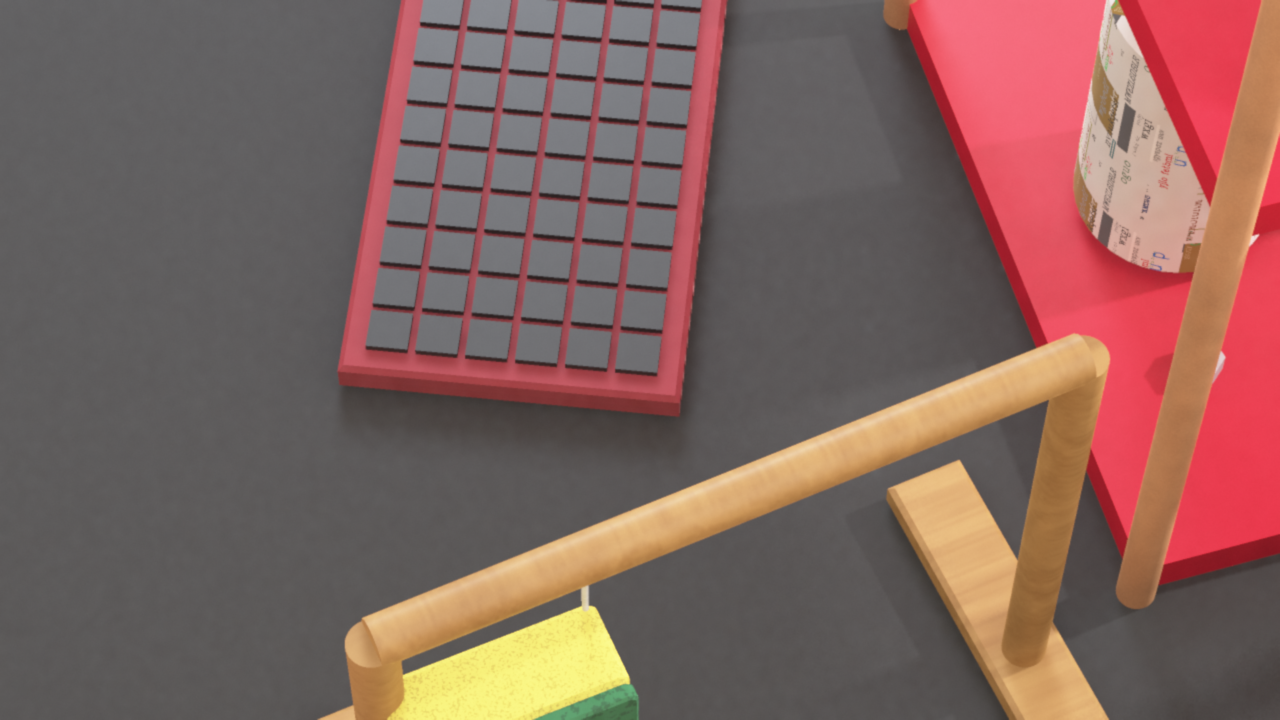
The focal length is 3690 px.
Question: How far is the point at (165,454) from where the picture was taken?
Answer: About 4.6 ft

Question: does the point at (538,90) sit further than 11 ft away from the lens
(yes/no)
Answer: No

Question: I need to know: is the point at (1045,248) over 8 ft from the camera? (yes/no)
Answer: No

Question: Based on this photo, what's the distance between the point at (564,247) and the point at (851,642)?
Answer: About 0.6 ft

Question: Distance between the point at (432,123) and the point at (165,454) please
Answer: About 0.6 ft

